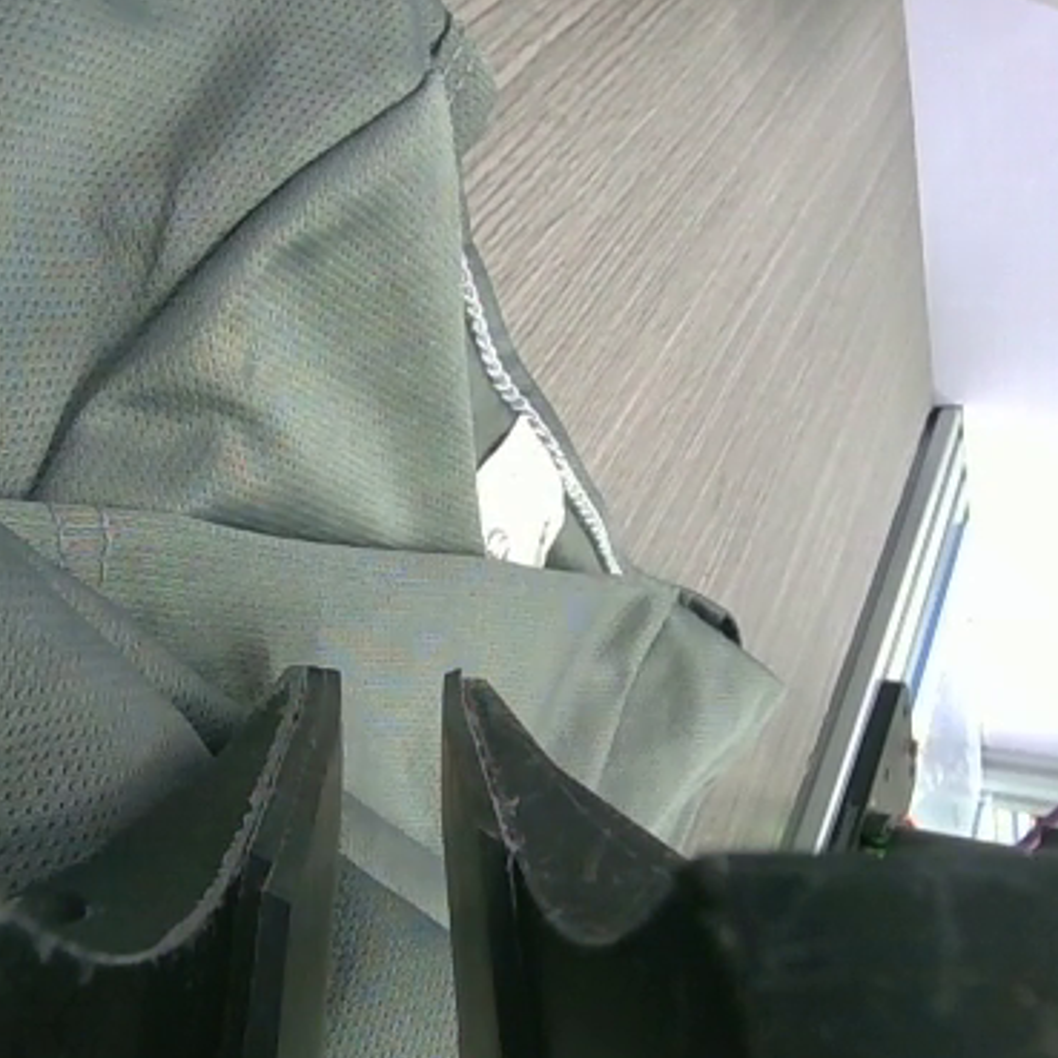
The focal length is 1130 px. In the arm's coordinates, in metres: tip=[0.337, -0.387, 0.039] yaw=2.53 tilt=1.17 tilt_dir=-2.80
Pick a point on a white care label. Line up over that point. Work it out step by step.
White care label: pixel (517, 480)
Spot straight below the gripper: (240, 679)
Error right in the image: about 0.072 m
Error up in the image: about 0.032 m
Image right, in the arm's axes = (cos(yaw), sin(yaw)) = (cos(2.53), sin(2.53)) = (-0.819, 0.574)
Image up, in the arm's axes = (-sin(yaw), cos(yaw)) = (-0.574, -0.819)
Move = error right * image right + error up * image up = 0.072 * (-0.819, 0.574) + 0.032 * (-0.574, -0.819) = (-0.077, 0.015) m
New position = tip + move = (0.337, -0.387) + (-0.077, 0.015) = (0.260, -0.372) m
Length of the move = sqrt((-0.077)^2 + 0.015^2) = 0.078 m
Lined up to begin with (within 0.02 m)? 0.078 >= 0.02, so no
